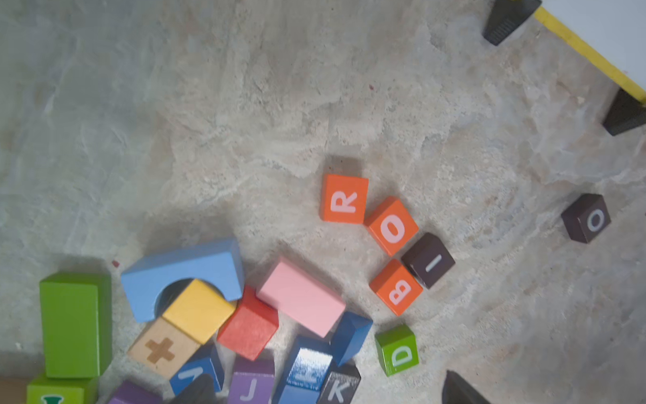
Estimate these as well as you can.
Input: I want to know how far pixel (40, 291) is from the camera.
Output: 151 millimetres
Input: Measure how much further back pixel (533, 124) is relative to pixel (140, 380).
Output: 29 millimetres
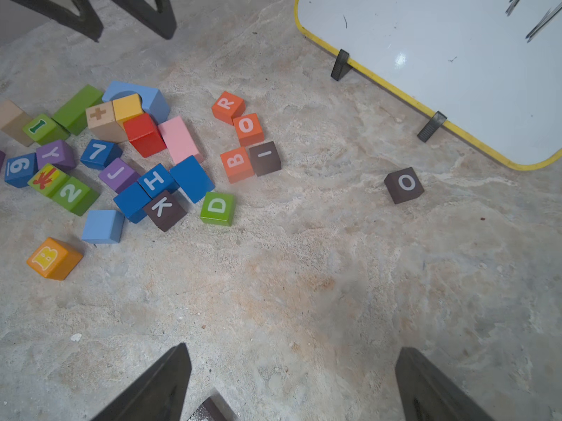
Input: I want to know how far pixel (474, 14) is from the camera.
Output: 229 millimetres
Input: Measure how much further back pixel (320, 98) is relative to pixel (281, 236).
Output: 71 millimetres
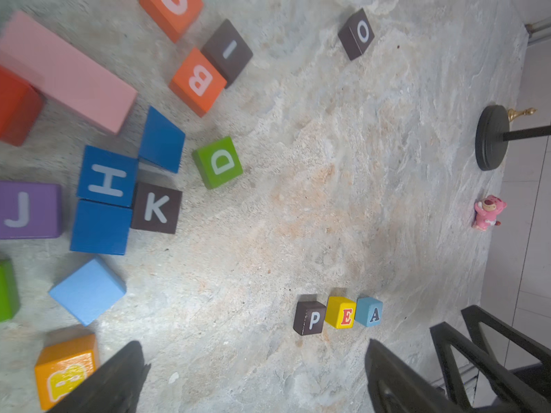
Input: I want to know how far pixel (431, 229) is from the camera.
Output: 404 millimetres
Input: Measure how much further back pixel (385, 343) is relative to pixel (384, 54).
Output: 62 millimetres
